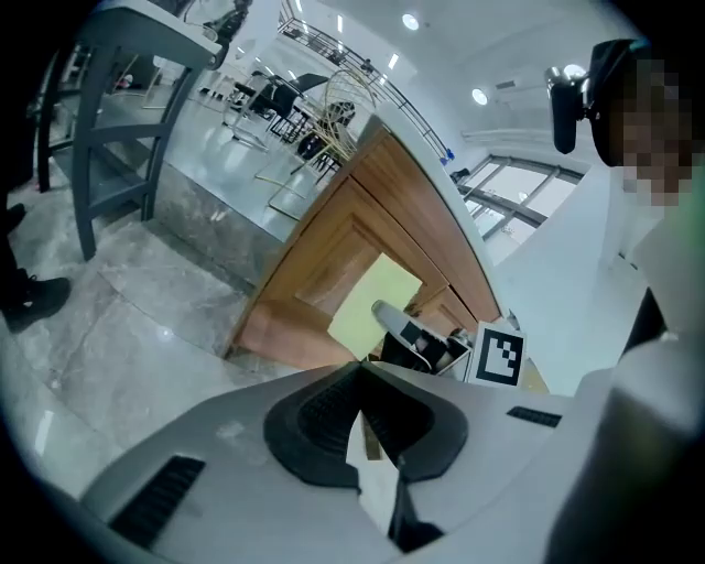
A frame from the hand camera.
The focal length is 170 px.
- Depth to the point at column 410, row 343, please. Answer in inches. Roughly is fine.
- Around 7 inches
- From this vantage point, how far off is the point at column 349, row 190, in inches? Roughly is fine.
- Around 8 inches
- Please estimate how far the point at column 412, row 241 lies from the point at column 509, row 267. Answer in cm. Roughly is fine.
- Around 302 centimetres
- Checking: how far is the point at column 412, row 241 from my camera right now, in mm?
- Around 251 millimetres
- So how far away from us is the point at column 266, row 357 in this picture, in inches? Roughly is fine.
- Around 19 inches
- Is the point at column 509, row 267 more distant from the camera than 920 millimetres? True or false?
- True
